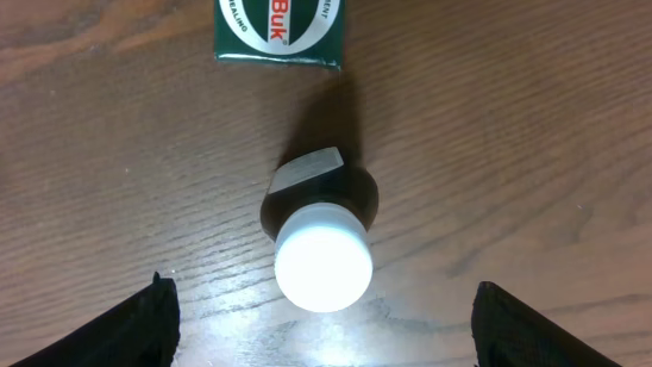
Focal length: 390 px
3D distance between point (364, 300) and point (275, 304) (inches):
2.2
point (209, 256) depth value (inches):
9.2
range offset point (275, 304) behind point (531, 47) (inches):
1.3
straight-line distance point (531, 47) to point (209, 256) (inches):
8.6
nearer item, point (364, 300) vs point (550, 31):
point (550, 31)
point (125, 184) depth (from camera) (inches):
8.7
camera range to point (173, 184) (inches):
8.7
